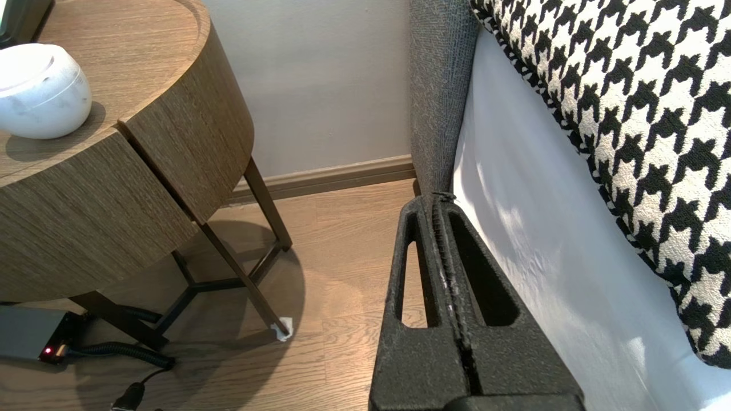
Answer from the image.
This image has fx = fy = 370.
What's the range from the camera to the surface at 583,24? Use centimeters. roughly 23.5 centimeters
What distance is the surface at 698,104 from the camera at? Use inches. roughly 7.0 inches
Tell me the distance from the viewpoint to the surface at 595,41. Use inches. roughly 9.0 inches
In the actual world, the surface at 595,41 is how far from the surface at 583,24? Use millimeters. roughly 16 millimeters
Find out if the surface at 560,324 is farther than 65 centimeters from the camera no
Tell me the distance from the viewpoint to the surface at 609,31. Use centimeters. roughly 21.9 centimeters
